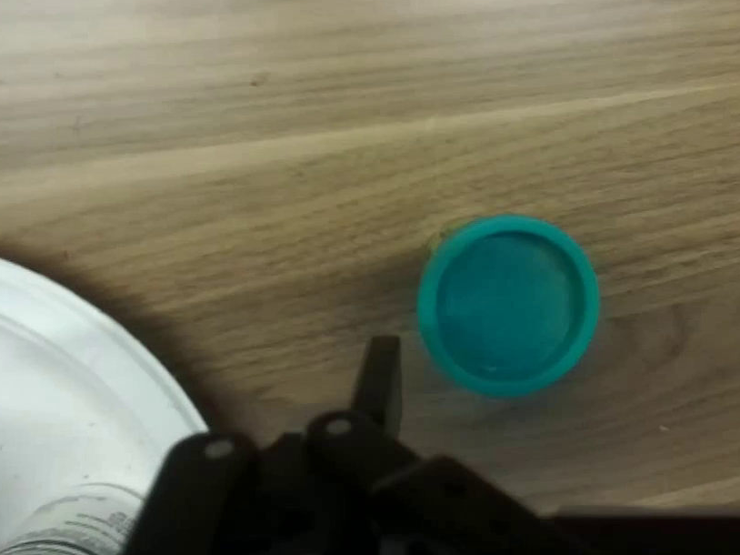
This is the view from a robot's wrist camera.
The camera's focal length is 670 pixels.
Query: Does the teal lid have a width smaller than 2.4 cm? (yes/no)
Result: No
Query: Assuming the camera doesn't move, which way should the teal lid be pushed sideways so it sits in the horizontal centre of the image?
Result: left
